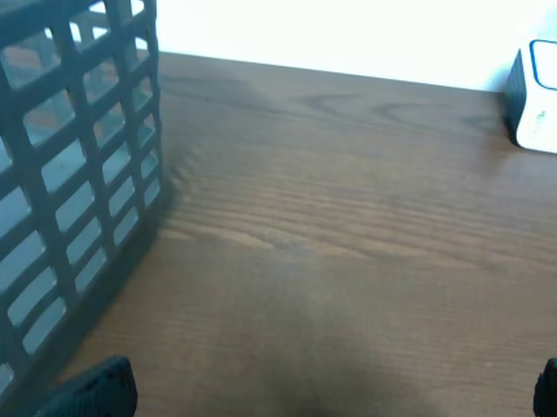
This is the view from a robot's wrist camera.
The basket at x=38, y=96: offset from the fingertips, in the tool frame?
Go 10.7 centimeters to the left, 5.0 centimeters up and 8.7 centimeters forward.
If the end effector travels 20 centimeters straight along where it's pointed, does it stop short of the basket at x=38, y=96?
no
